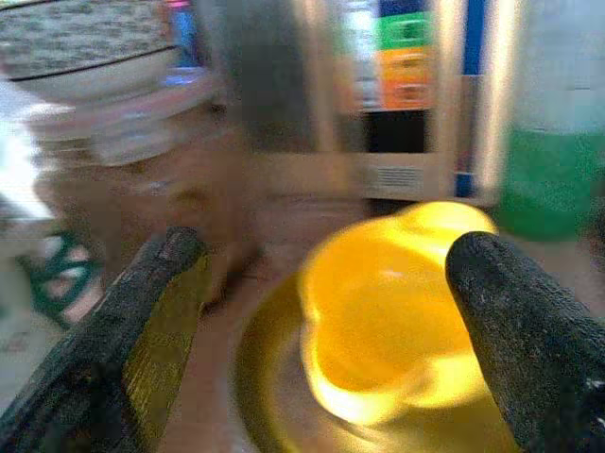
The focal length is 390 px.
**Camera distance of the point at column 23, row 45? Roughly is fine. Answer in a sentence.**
The z-distance from the camera to the point at column 23, row 45 is 0.18 m.

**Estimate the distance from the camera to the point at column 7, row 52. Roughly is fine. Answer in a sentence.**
From where the picture was taken, the point at column 7, row 52 is about 0.18 m away.

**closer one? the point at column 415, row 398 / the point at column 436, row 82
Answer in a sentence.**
Weighing the point at column 415, row 398 against the point at column 436, row 82 for camera distance, the nearer is the point at column 415, row 398.

